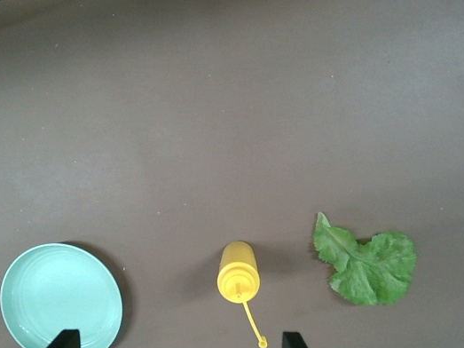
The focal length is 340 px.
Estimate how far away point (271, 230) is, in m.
0.515
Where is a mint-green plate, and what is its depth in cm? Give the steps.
Position in the image: (58, 288)
Edge pixels: (1, 294), (122, 308)
Size in the image = sqrt((122 - 1)^2 + (308 - 294)^2) = 122 px
Physical size: about 19.7 cm
Distance from the camera = focal length * physical size / size in the image = 340 * 19.7 / 122 = 54.9 cm
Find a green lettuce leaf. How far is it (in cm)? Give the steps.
Position in the image: (373, 275)
Edge pixels: (319, 253), (411, 277)
Size in the image = sqrt((411 - 319)^2 + (277 - 253)^2) = 95 px
Physical size: about 14.0 cm
Distance from the camera = focal length * physical size / size in the image = 340 * 14.0 / 95 = 50.1 cm
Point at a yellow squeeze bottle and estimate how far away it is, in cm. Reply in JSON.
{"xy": [239, 279], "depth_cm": 37.3}
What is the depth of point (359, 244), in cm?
49.6
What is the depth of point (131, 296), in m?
0.548
